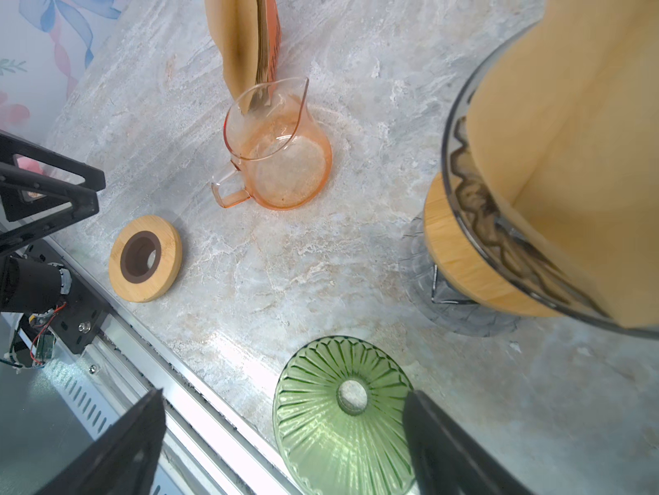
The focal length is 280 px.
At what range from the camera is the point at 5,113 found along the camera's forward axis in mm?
409

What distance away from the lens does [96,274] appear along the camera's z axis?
0.336m

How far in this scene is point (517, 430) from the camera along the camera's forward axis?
23.6 cm

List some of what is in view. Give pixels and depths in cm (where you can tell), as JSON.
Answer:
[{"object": "green ribbed glass dripper", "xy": [338, 432]}, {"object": "orange glass carafe", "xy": [282, 163]}, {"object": "metal rail", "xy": [167, 351], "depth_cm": 29.5}, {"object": "wooden ring", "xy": [146, 257]}, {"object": "brown paper coffee filter", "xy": [595, 149], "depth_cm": 13.7}]

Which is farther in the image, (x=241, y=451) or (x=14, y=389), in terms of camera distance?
(x=14, y=389)

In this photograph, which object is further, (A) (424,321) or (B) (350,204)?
(B) (350,204)

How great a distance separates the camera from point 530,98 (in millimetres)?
125

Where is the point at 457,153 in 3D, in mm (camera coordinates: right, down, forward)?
(45, -32, 109)

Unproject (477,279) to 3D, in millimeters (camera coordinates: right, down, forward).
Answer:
(76, 16, 162)

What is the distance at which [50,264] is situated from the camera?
336 mm

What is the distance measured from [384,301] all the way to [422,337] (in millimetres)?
42

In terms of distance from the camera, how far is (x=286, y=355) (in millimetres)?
273

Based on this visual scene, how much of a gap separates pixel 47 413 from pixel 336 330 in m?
0.377

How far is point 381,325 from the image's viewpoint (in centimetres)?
26.8

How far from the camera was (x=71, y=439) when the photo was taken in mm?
282

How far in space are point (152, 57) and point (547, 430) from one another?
642 mm

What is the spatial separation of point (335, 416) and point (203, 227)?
0.791 feet

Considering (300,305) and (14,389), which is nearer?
(300,305)
